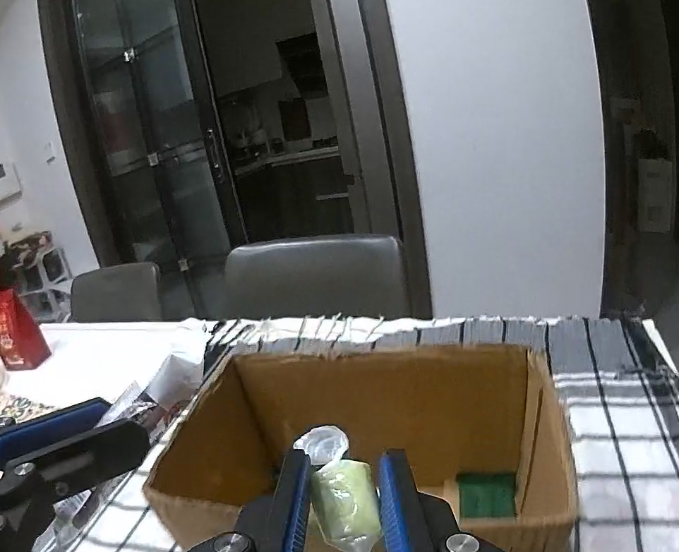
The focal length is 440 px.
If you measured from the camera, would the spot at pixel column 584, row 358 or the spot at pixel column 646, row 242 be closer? Looks like the spot at pixel column 584, row 358.
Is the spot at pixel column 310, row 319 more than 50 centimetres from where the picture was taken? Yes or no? yes
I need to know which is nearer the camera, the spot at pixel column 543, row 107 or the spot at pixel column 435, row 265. The spot at pixel column 543, row 107 is nearer the lens.
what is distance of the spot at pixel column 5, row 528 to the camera 6.8 centimetres or so.
